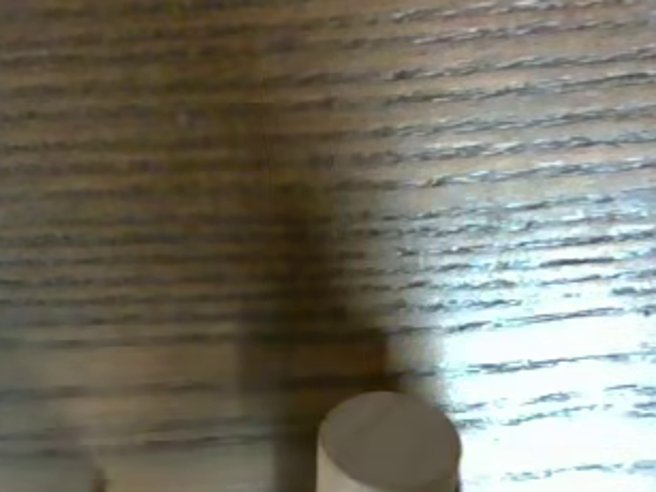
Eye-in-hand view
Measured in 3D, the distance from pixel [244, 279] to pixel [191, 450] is 2.6 centimeters.
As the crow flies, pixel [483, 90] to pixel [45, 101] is 4.4 centimeters.
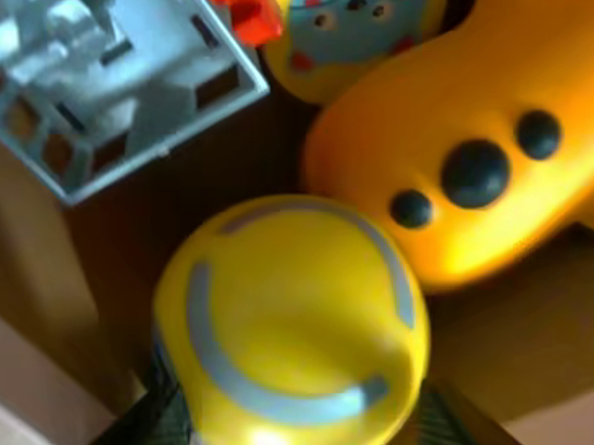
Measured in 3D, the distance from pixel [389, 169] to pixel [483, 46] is 3.3 centimeters.
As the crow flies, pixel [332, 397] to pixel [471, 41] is 7.7 centimeters.
